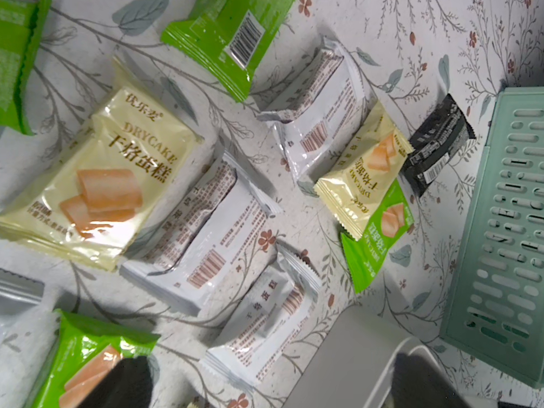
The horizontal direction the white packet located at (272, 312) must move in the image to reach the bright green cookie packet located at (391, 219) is right.
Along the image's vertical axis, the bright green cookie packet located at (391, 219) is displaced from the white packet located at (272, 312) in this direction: up.
